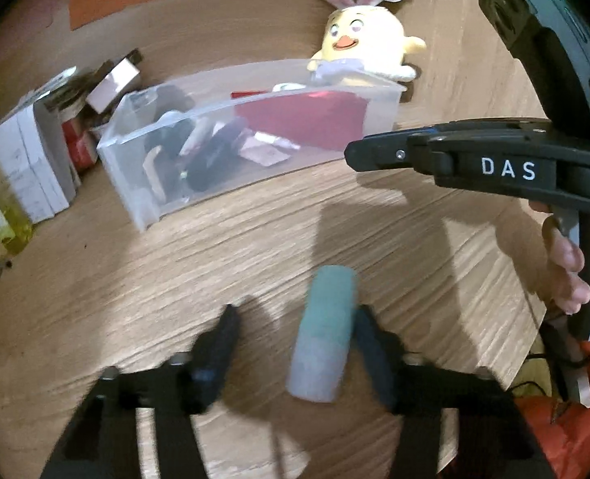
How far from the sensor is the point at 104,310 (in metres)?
0.125

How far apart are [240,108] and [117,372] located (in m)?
0.160

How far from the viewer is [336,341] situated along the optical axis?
99 millimetres

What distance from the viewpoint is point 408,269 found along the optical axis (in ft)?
0.486

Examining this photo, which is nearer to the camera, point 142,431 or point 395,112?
point 142,431

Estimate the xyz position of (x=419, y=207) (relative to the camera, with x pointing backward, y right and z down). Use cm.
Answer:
(-18.7, 10.2, -2.7)

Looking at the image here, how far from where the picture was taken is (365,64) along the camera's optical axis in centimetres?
28.3

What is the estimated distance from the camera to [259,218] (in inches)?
7.00

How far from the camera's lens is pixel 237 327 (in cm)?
11.2

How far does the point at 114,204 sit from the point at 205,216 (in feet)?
0.359

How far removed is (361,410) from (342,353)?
0.033 m

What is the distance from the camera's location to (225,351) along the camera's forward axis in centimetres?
9.2

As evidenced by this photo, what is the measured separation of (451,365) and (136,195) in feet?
0.738

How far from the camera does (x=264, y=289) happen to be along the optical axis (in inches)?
5.50

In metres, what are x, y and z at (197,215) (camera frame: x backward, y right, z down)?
(-0.181, -0.074, -0.019)

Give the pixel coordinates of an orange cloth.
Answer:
(583, 424)

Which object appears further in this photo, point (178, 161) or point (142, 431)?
point (178, 161)

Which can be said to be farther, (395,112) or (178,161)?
(395,112)

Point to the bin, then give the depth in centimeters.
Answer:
(127, 167), 13.1 centimeters
